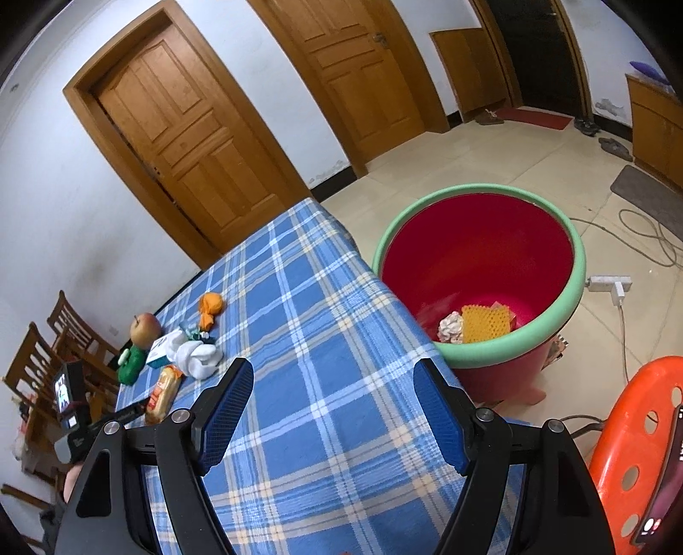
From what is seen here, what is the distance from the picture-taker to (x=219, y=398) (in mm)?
81

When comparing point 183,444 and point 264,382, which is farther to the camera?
point 264,382

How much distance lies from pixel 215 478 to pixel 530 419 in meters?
0.674

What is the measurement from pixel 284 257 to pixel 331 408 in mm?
242

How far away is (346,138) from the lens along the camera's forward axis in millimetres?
1631

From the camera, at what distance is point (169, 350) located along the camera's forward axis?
274 mm

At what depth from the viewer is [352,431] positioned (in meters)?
0.167

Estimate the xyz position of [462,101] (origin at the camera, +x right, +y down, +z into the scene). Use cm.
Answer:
(109.9, -165.3, 164.9)

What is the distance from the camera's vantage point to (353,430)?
16.7 centimetres

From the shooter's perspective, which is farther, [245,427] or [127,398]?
[127,398]

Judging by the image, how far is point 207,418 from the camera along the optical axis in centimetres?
7.1

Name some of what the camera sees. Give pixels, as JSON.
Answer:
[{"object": "orange plastic stool", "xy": [636, 436]}]

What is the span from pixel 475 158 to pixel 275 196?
4.781ft

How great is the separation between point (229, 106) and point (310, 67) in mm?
612

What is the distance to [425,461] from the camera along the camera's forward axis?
0.131 m

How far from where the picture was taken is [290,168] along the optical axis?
5.346ft

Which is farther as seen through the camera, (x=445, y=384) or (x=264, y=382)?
(x=264, y=382)

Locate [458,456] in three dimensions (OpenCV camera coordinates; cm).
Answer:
(3.7, 4.9, 6.2)
